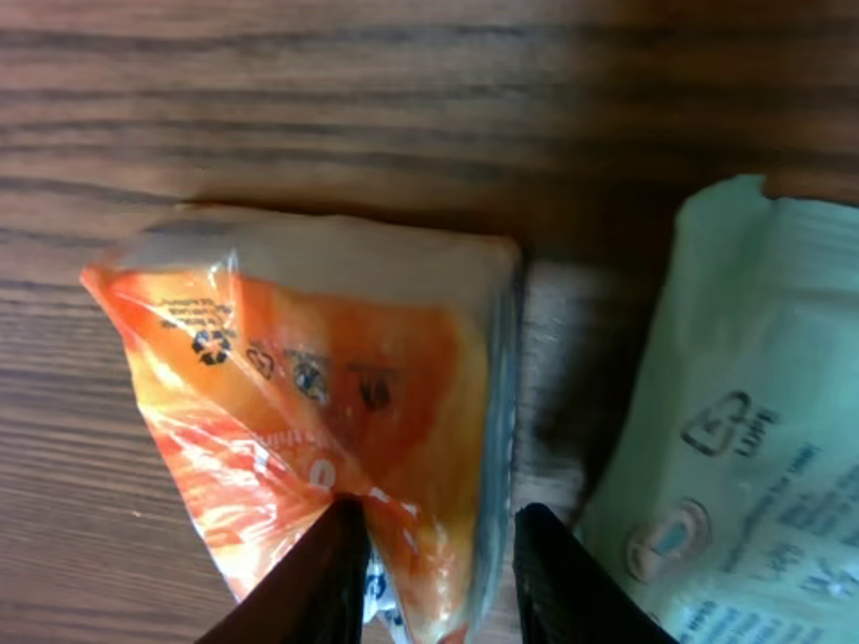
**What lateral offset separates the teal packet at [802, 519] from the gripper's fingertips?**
Probably 0.044 metres right.

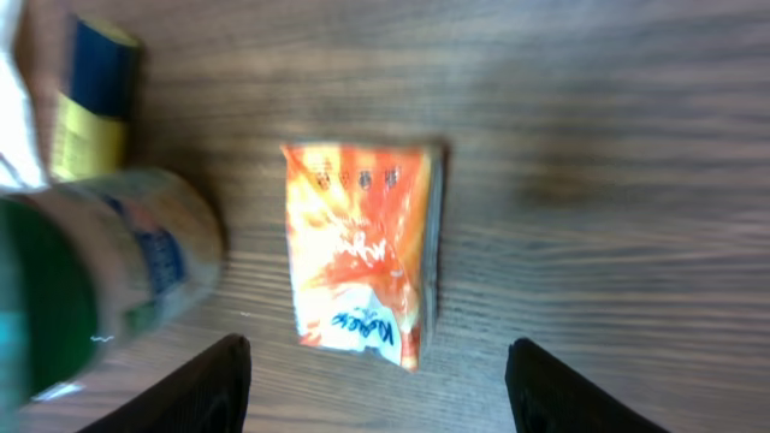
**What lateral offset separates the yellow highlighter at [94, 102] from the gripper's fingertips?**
Probably 0.119 metres left.

